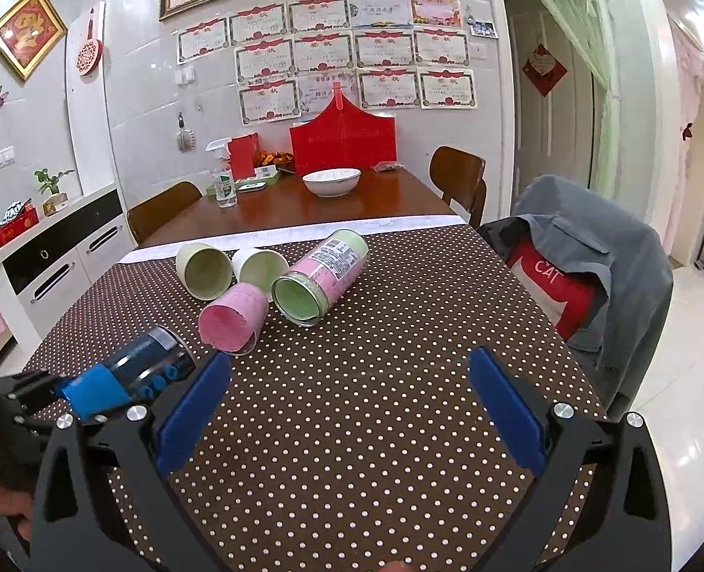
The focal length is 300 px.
the spray bottle near (223, 181) depth estimate: 0.830 metres
more distant of the red bag near (343, 137) / the grey jacket near (594, 267): the red bag
depth at the white bowl near (331, 181): 0.764 metres
